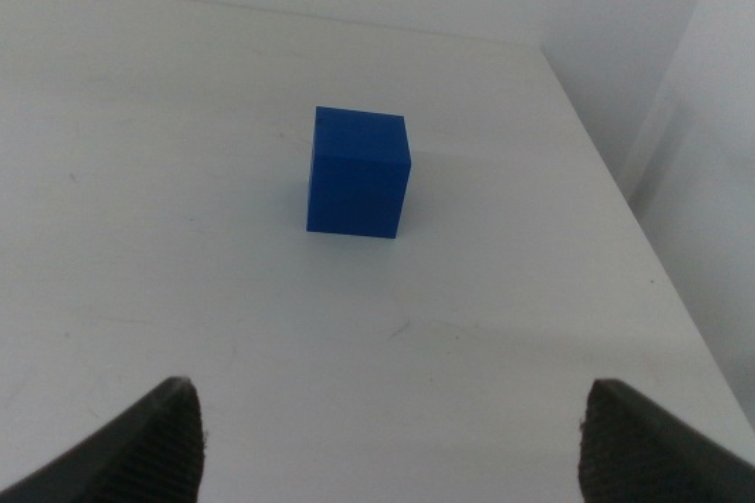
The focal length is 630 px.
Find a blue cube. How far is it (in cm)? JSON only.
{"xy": [355, 173], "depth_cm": 33.4}
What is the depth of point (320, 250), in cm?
33.3
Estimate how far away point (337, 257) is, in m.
0.331
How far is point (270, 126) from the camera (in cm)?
42.0
